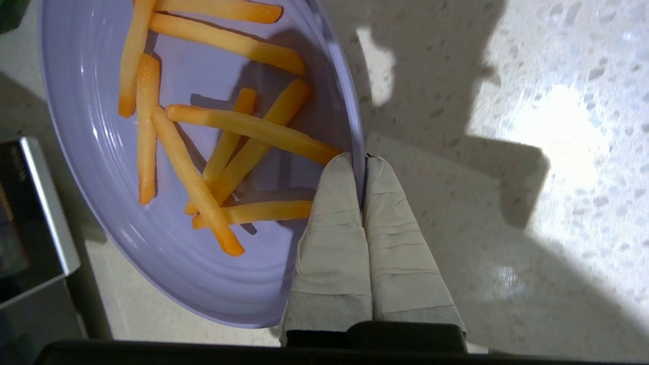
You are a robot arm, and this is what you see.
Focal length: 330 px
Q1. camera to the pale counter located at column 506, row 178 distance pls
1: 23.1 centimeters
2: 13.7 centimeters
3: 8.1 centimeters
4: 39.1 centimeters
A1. 2

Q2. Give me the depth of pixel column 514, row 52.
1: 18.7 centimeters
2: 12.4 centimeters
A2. 2

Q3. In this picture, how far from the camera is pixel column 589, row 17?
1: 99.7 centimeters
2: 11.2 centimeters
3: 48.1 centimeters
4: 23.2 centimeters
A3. 2

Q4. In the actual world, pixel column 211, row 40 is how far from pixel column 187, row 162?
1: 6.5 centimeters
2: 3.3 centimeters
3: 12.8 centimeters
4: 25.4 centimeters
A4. 1

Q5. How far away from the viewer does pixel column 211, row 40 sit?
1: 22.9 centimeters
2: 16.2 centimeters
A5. 2

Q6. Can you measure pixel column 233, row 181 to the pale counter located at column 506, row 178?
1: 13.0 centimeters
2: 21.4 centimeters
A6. 1

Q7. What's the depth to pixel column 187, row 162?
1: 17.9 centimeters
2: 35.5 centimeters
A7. 1

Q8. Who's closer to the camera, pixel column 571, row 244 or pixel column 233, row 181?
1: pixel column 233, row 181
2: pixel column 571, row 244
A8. 2

